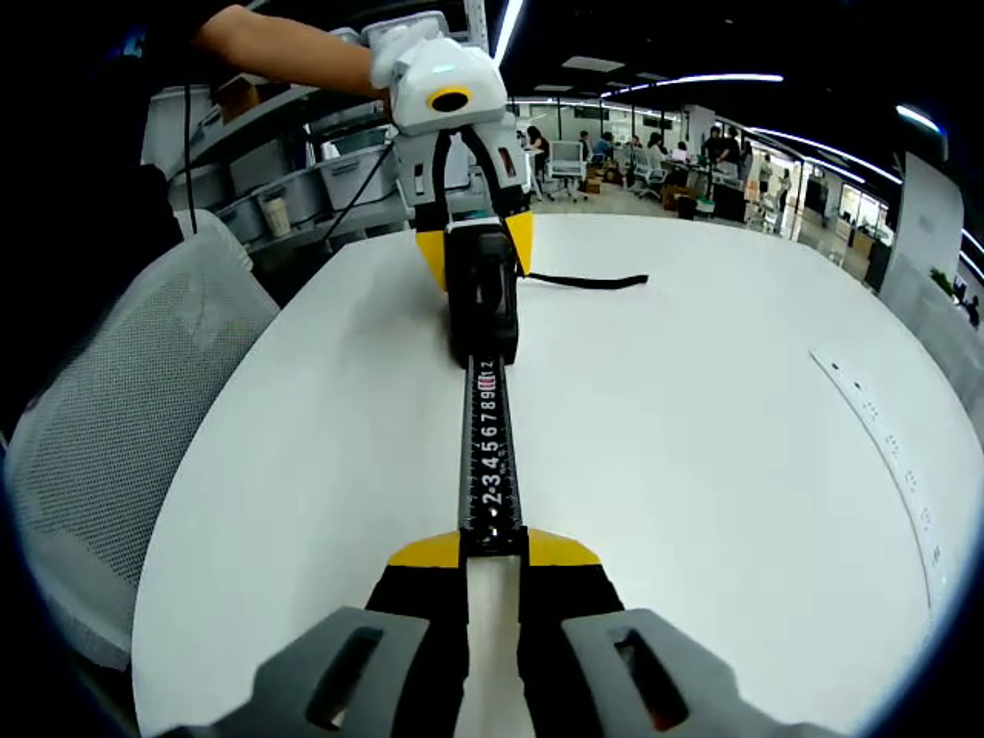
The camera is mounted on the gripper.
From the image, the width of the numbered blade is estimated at 23 mm.
